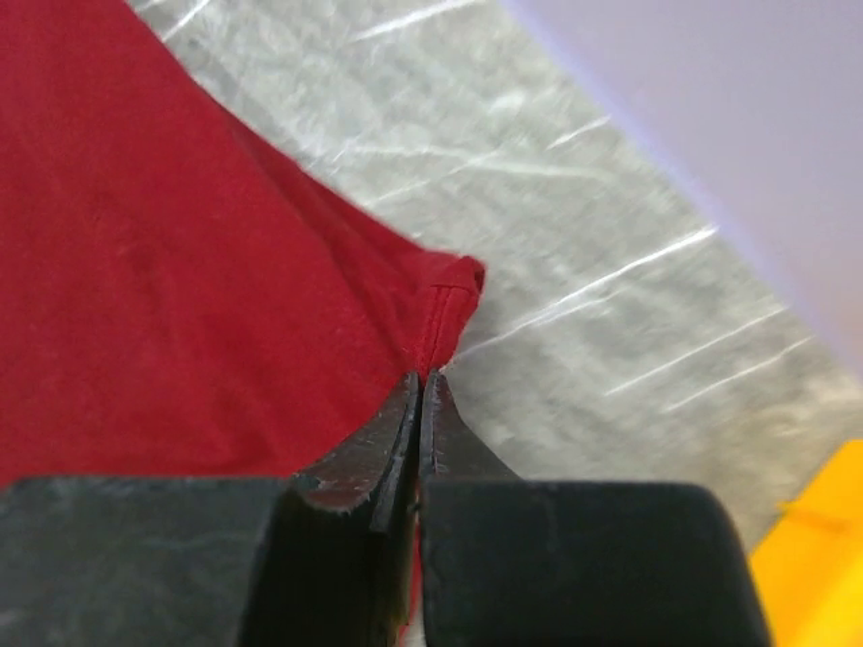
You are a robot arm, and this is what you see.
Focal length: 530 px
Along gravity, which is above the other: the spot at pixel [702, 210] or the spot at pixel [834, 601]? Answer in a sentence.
The spot at pixel [834, 601] is higher.
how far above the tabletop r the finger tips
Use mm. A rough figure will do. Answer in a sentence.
I'd estimate 69 mm.
